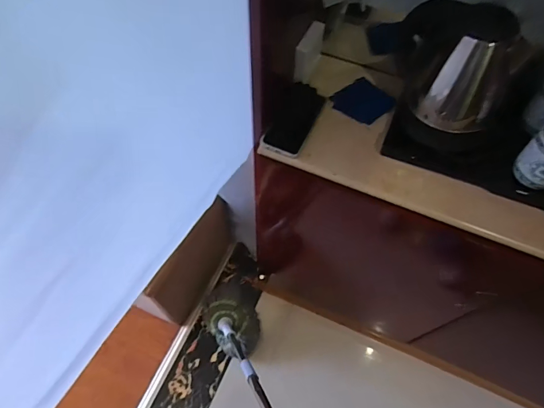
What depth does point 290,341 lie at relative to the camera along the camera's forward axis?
145.8 cm

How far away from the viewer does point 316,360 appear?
144.9 centimetres

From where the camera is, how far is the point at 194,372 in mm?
1363

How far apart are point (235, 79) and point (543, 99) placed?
55.8 cm

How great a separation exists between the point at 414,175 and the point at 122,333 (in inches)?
49.88

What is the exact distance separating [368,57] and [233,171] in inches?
16.70

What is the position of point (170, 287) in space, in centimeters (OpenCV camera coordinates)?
(-36.7, 30.1, 136.1)

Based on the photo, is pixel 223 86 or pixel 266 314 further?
pixel 266 314

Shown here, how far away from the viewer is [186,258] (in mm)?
1409

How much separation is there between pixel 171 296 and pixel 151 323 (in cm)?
21.7

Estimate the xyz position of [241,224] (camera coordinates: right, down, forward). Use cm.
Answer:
(-12.8, 8.4, 155.5)

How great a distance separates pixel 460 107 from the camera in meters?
0.650

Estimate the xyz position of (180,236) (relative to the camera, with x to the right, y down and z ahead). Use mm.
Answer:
(-165, 58, 675)

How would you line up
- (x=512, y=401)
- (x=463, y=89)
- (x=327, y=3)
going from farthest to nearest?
(x=512, y=401)
(x=327, y=3)
(x=463, y=89)

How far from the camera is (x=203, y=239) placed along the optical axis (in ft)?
4.794

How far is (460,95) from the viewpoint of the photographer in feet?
2.093

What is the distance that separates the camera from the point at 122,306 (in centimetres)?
59.7

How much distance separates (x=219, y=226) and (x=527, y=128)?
3.602 feet

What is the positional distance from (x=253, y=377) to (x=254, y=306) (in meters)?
0.556

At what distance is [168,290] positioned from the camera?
1353 mm

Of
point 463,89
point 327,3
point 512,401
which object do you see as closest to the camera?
point 463,89

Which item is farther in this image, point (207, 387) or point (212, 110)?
point (207, 387)

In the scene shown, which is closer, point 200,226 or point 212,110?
point 212,110
